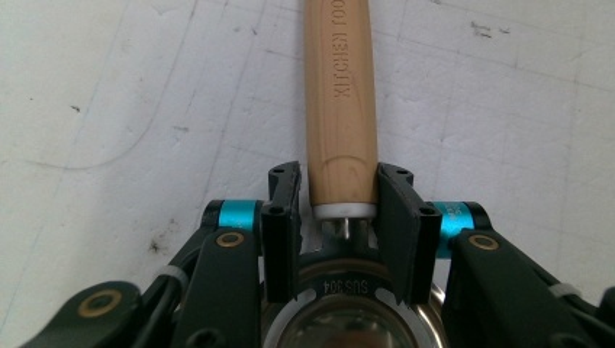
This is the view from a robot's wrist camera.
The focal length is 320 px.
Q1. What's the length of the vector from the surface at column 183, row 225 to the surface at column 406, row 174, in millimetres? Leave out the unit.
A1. 76

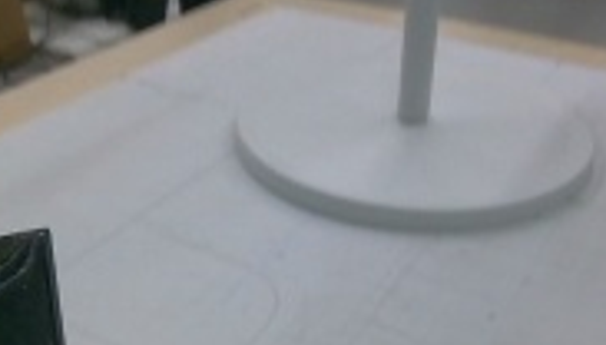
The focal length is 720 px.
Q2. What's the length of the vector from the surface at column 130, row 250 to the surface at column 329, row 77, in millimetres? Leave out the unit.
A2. 205

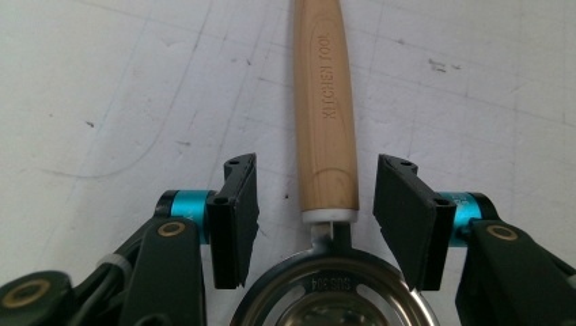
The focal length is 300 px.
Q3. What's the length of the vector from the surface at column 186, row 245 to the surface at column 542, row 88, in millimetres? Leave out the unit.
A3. 176

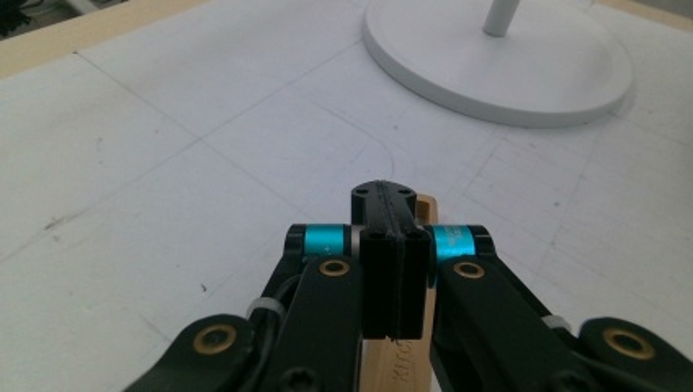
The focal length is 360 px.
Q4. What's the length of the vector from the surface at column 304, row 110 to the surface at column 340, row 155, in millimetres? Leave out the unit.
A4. 44

